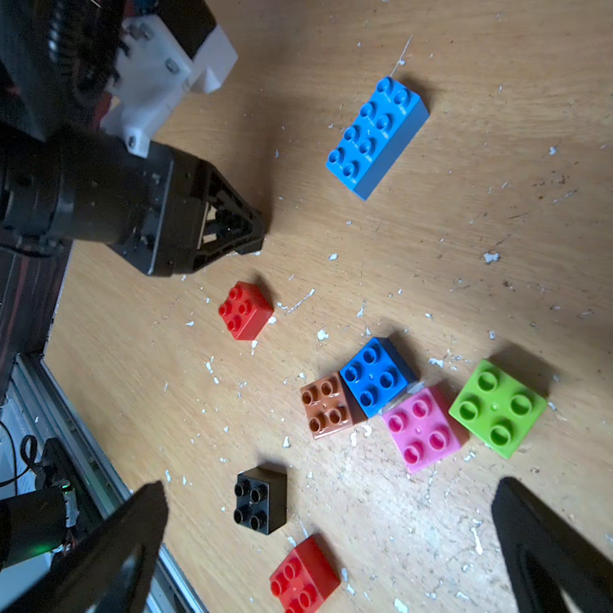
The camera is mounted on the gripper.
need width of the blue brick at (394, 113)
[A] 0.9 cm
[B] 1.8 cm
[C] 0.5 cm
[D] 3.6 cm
D
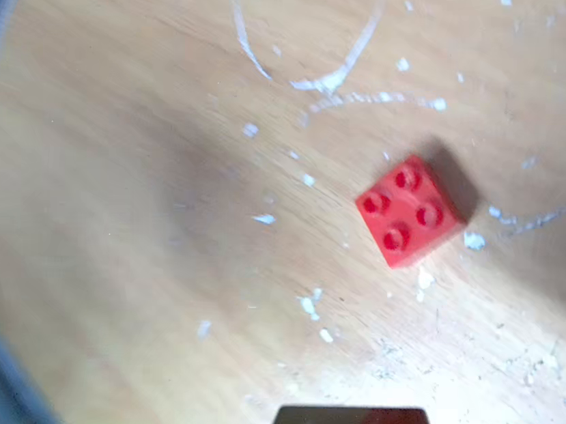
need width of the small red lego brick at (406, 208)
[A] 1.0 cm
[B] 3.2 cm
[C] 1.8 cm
B
